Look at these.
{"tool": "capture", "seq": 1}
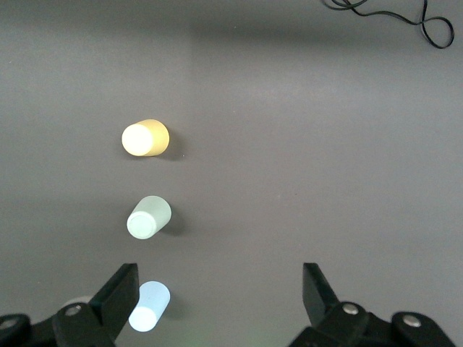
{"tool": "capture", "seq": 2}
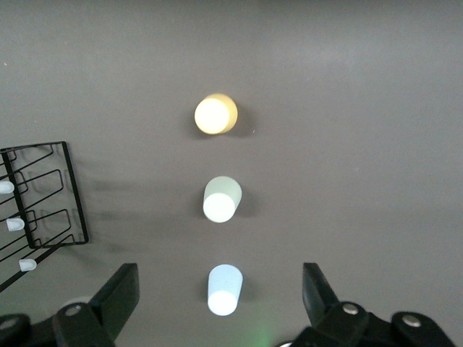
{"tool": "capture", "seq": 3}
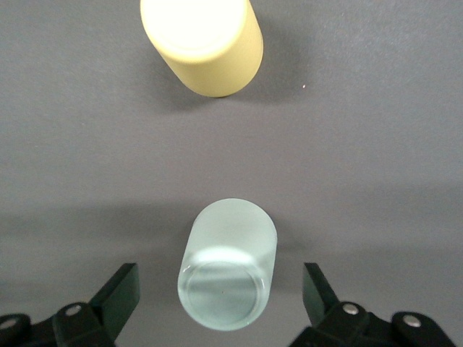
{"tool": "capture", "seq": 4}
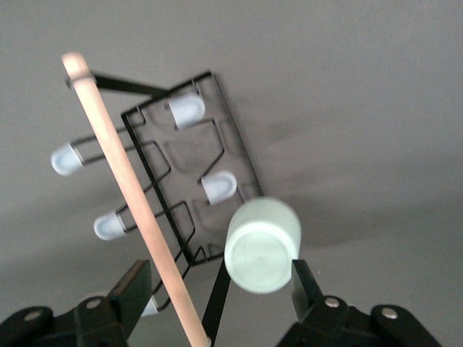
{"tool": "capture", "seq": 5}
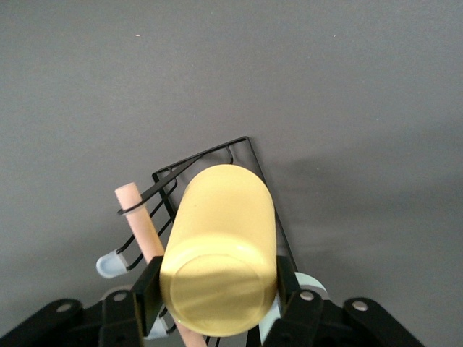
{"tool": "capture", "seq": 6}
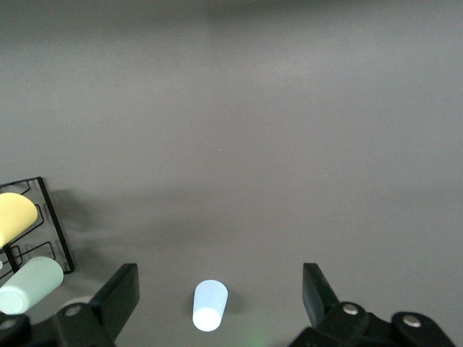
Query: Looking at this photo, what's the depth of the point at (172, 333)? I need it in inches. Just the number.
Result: 26.6
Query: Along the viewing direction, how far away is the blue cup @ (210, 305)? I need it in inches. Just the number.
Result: 22.0
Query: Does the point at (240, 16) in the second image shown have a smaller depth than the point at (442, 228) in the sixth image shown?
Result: Yes
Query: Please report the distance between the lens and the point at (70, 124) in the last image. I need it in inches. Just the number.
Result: 21.8
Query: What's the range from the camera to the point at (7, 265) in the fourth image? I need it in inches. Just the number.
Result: 17.0
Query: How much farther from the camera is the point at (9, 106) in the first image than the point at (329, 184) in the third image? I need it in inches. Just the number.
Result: 13.0
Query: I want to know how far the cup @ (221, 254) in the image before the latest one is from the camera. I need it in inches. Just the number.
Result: 5.0
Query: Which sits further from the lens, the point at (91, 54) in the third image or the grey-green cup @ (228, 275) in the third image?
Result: point at (91, 54) in the third image
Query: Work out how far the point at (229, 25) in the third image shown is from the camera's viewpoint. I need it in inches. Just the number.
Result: 5.7
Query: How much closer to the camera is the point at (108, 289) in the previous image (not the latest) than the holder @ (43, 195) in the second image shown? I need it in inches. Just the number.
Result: 6.9
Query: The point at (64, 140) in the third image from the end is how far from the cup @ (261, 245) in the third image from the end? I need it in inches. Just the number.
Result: 12.6
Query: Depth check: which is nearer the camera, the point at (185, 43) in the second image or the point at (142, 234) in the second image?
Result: point at (185, 43) in the second image
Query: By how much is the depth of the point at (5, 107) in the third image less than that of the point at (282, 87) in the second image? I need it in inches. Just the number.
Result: 11.1
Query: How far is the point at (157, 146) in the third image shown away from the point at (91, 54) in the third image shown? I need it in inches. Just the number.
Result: 3.7
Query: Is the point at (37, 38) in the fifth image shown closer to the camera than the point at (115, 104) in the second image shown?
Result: Yes
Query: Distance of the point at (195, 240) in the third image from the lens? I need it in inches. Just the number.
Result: 7.5
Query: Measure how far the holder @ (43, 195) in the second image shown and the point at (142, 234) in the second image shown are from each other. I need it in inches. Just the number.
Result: 8.9
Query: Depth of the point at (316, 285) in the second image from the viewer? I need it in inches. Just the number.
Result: 4.9
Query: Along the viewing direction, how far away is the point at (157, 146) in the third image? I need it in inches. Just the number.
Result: 9.5
